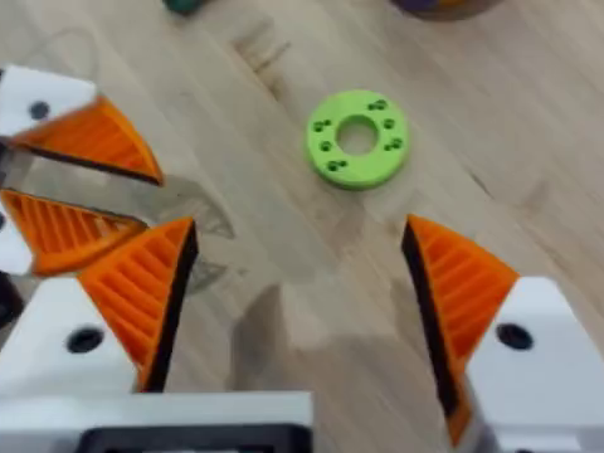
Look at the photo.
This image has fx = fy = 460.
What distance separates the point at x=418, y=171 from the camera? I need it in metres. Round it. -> The point at x=418, y=171 lies at roughly 0.30 m from the camera.
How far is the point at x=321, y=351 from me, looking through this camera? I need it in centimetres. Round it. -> The distance from the camera to the point at x=321, y=351 is 30 cm.
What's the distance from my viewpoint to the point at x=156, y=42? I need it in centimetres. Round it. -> Measured from the camera, the point at x=156, y=42 is 33 cm away.
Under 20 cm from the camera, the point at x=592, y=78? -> No
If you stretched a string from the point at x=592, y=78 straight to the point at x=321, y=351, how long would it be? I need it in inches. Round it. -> The real-world distance between the point at x=592, y=78 and the point at x=321, y=351 is approximately 10 in.
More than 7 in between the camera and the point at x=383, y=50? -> Yes
